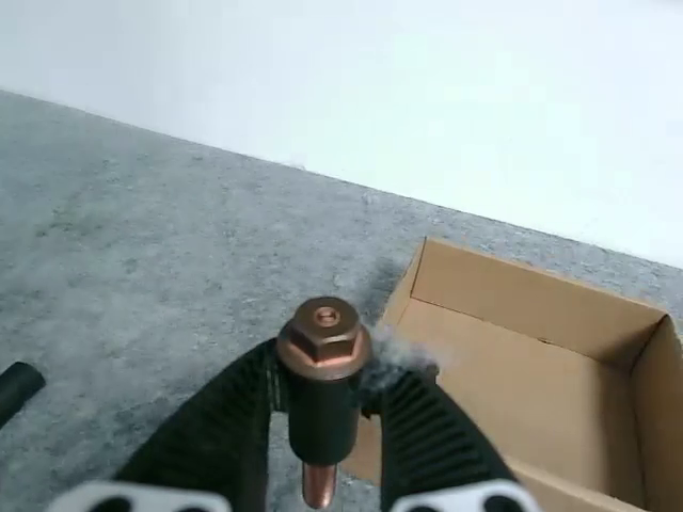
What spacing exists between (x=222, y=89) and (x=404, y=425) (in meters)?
0.461

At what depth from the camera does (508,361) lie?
305 mm

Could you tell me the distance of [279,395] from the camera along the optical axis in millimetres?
113

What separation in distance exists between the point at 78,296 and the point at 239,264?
10.4cm

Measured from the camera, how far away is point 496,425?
0.860ft

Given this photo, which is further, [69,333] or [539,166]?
[539,166]

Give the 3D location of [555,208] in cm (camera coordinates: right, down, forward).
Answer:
(18.8, -4.5, 45.0)

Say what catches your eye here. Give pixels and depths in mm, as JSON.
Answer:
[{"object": "box", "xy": [555, 309], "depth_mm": 311}]

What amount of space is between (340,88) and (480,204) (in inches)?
6.83

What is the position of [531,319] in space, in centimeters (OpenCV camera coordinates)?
(11.8, 4.2, 32.0)

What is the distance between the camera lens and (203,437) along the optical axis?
85 mm

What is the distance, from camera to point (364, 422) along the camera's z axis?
8.03 inches

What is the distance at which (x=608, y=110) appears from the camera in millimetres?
397

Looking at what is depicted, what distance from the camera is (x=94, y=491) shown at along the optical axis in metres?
0.068

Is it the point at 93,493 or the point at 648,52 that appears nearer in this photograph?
the point at 93,493

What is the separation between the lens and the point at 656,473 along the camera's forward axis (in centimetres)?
23.6

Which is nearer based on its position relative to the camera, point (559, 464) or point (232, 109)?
point (559, 464)

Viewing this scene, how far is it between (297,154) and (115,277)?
9.28 inches
